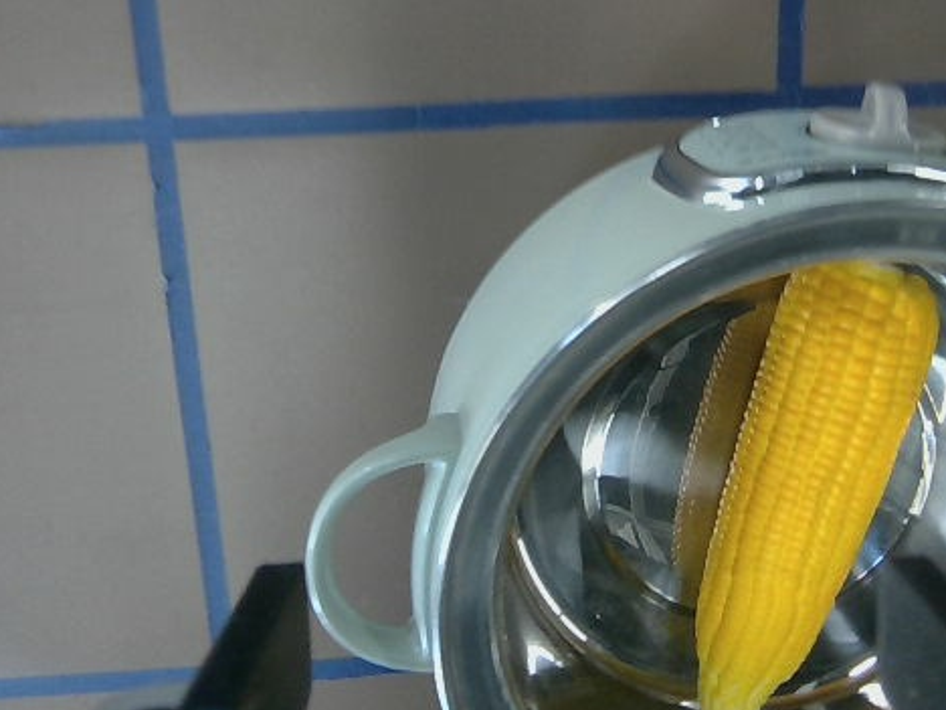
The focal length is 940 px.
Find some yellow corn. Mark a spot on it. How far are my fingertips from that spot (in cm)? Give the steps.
Where the fingertips would meet: pixel (585, 580), depth: about 16.0 cm
Yellow corn: pixel (856, 326), depth: about 28.3 cm
Forward = object depth - fingertip depth = 28.3 - 16.0 = 12.3 cm
Right of the fingertips: about 9.1 cm
Down from the fingertips: about -3.2 cm
Straight-line distance = sqrt(forward^2 + right^2 + down^2) = sqrt(12.3^2 + 9.1^2 + (-3.2)^2) = 15.6 cm
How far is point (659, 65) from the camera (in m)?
0.35
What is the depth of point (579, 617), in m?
0.34
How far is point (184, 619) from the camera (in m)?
0.40
